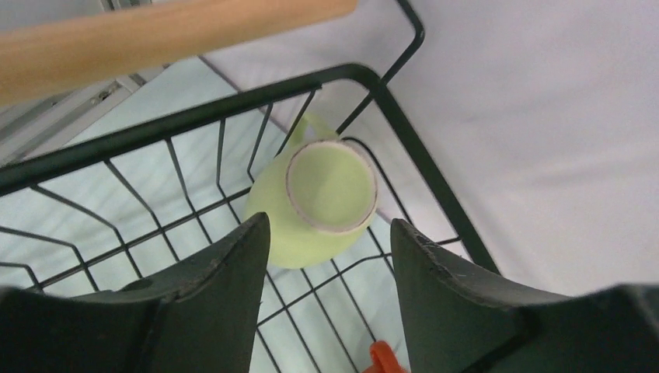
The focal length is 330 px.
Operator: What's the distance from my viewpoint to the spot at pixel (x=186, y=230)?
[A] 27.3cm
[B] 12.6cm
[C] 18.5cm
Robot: [A]
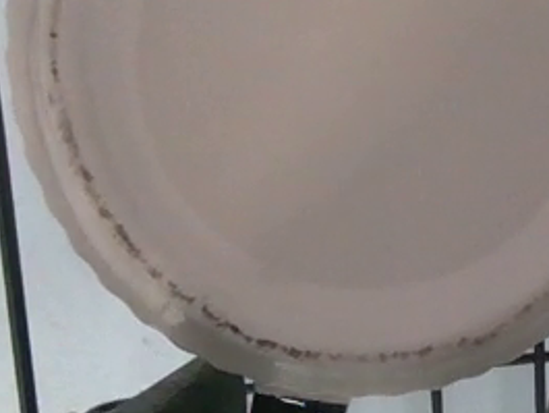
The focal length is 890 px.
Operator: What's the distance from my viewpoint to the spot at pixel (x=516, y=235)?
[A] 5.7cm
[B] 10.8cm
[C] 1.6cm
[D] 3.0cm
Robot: [B]
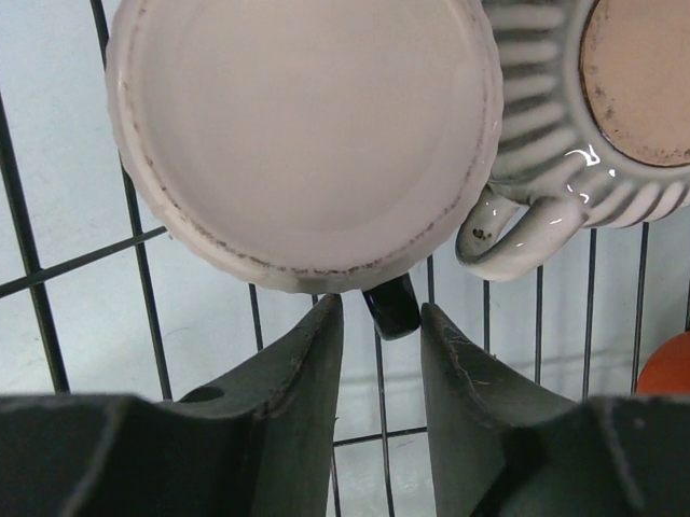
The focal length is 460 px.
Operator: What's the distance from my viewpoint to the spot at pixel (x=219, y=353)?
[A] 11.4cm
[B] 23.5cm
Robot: [B]
